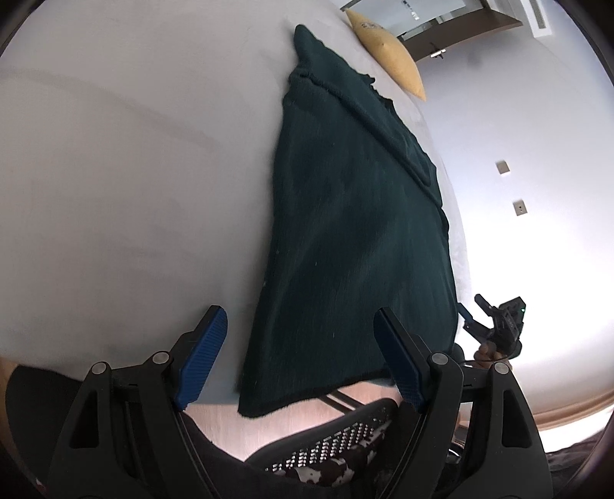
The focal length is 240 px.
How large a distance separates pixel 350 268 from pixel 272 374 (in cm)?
10.8

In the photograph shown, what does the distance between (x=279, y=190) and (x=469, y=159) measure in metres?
2.10

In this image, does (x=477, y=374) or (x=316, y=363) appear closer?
(x=477, y=374)

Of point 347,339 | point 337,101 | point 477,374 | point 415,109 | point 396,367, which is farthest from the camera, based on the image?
point 415,109

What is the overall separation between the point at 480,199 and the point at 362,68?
1.59 m

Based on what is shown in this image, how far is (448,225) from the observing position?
473 millimetres

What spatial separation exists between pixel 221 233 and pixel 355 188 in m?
0.15

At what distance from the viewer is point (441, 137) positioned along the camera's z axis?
5.548 feet

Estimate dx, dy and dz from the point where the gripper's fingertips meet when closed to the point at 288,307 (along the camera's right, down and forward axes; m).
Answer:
(-0.007, -0.001, 0.018)

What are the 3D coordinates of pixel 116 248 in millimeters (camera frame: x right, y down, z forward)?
(-85, -2, 87)

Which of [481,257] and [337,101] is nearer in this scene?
[337,101]

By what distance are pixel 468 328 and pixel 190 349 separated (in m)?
0.51

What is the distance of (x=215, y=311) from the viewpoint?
0.11m

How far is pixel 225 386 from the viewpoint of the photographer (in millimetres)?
109

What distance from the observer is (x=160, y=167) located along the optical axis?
11.0 centimetres

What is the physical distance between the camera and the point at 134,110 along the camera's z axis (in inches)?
3.94

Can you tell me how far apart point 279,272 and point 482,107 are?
246.2 centimetres

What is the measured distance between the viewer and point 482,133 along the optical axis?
1419 millimetres

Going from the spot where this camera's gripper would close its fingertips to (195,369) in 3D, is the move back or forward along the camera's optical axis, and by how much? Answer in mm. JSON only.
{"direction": "back", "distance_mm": 56}

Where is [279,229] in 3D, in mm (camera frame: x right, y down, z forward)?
(-13, -16, 156)

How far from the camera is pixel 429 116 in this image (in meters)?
1.77

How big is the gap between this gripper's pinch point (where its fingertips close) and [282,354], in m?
0.03

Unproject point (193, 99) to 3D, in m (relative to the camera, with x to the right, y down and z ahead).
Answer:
(-0.075, -0.109, 0.132)

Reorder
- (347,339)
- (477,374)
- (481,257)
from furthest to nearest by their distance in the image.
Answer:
1. (481,257)
2. (347,339)
3. (477,374)

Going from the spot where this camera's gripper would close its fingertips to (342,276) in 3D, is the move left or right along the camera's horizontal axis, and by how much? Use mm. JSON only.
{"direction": "right", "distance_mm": 33}

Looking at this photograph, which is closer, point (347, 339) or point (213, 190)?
point (213, 190)

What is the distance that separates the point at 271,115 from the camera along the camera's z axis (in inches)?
7.26
